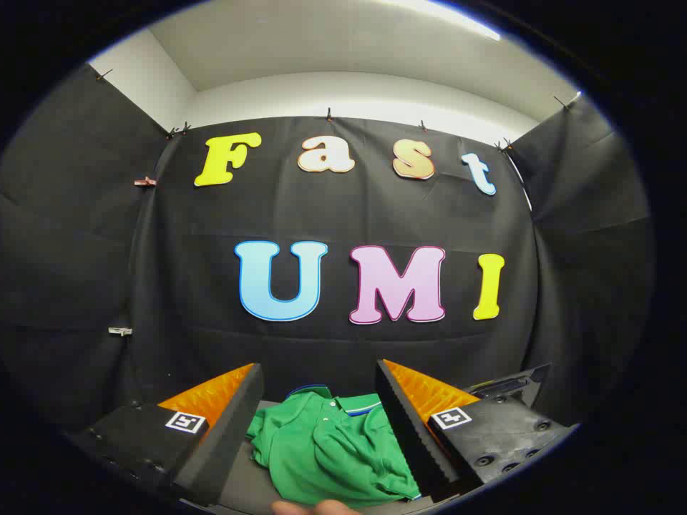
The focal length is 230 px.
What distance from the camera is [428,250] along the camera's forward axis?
0.844m

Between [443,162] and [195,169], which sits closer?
[195,169]

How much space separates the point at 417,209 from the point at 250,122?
0.899 metres

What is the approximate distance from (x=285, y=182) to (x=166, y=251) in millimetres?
572

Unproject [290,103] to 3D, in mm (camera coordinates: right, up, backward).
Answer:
(-245, 923, -937)

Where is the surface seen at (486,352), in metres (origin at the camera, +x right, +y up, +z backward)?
(0.624, -0.447, -0.787)

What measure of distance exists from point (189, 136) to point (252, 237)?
0.767 metres

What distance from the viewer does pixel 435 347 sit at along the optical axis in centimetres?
77.4

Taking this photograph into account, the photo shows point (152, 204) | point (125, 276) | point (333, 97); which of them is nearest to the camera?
point (125, 276)

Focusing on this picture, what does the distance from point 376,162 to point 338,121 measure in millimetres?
319

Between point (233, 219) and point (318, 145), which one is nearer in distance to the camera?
point (233, 219)

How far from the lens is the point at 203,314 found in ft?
2.333

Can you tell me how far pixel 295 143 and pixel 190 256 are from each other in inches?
27.00

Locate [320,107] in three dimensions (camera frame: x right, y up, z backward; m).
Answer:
(-0.088, 0.872, -0.950)

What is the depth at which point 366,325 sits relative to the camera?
77.2cm

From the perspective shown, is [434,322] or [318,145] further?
[318,145]

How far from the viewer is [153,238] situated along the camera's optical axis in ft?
2.394

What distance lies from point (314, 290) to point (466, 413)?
0.732m

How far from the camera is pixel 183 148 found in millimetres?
824

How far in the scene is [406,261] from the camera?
82.9 centimetres

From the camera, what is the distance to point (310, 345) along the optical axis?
2.419 feet

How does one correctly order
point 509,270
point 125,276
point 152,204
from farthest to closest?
1. point 509,270
2. point 152,204
3. point 125,276

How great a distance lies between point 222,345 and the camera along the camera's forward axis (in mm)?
698
